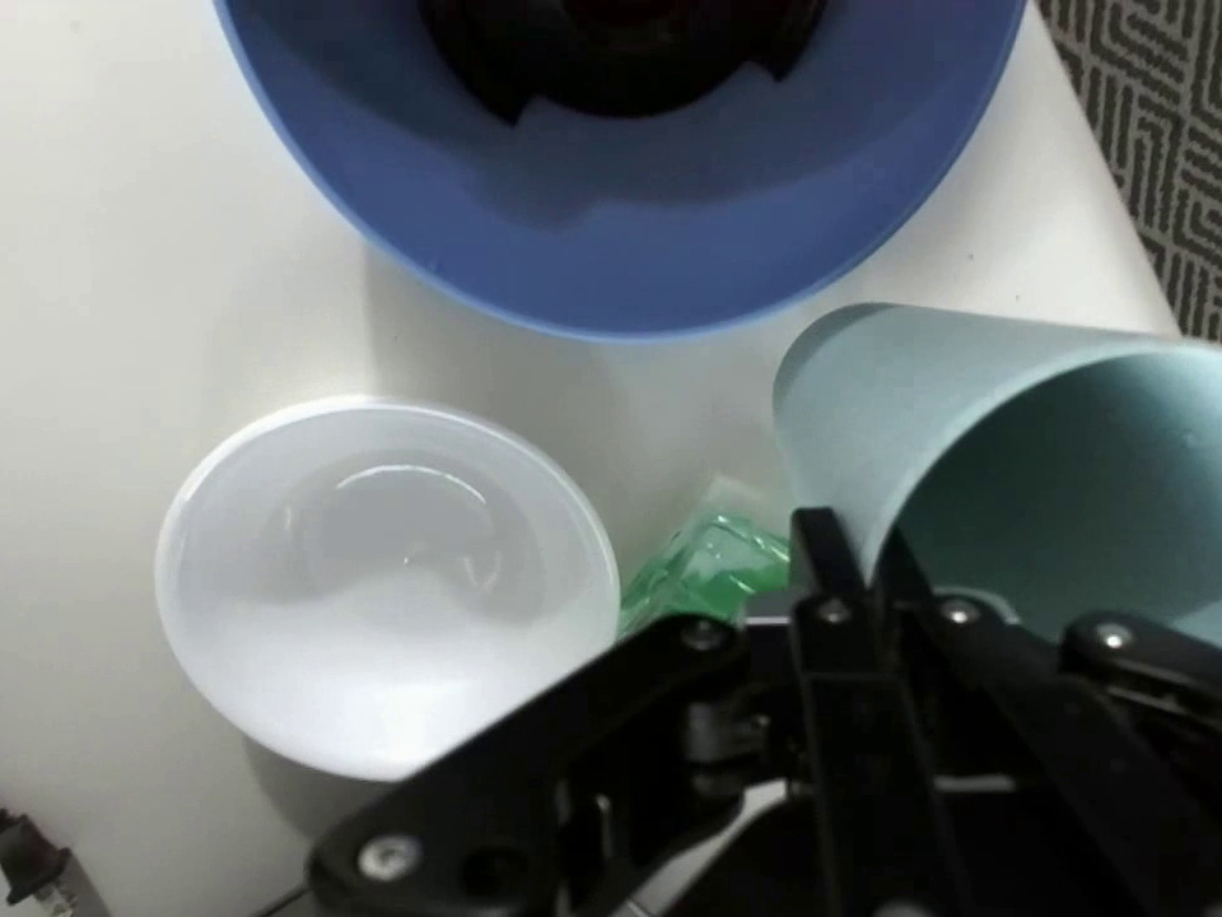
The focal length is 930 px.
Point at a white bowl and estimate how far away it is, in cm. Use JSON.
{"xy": [390, 575], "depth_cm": 31.2}
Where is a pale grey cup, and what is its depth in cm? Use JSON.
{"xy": [1102, 469], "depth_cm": 20.4}
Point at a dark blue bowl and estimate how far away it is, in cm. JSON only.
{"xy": [649, 227], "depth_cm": 26.3}
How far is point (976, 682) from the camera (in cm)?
10.7
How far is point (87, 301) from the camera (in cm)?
27.3
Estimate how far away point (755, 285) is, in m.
0.23
